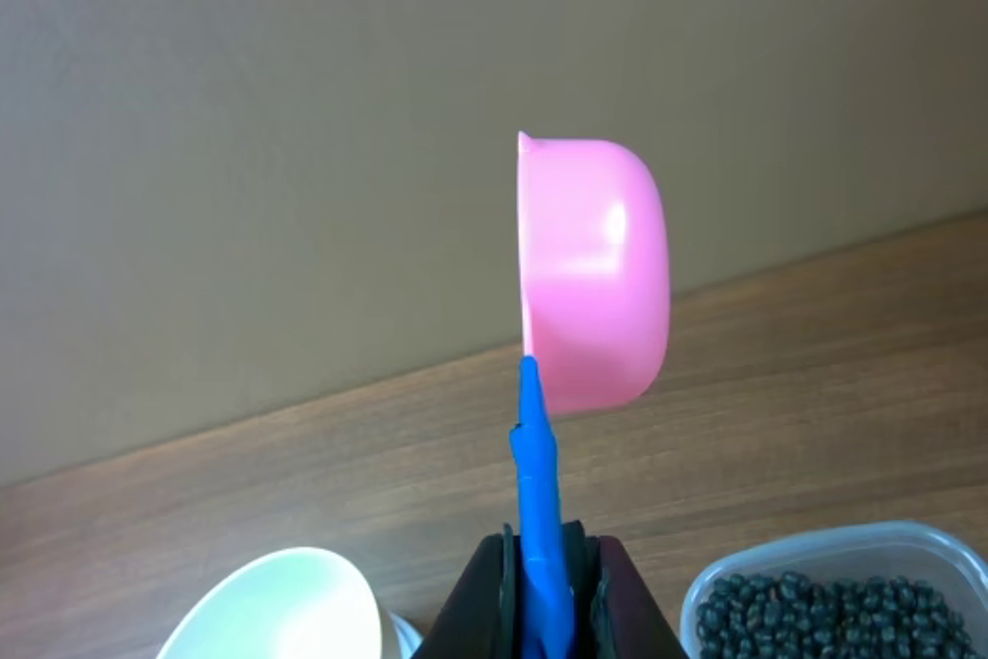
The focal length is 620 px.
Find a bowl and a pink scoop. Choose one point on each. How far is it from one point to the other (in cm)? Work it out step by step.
Bowl: pixel (886, 549), depth ≈ 33.8 cm
Pink scoop: pixel (593, 238), depth ≈ 12.6 cm
Difference across the image ≈ 22.2 cm
Depth difference = 33.8 - 12.6 = 21.2 cm
Straight-line distance = √(difference across the image² + depth difference²) = √(22.2² + 21.2²) = 30.7 cm
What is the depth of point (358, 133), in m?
0.47
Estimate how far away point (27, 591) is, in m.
0.61
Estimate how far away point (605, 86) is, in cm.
45.6
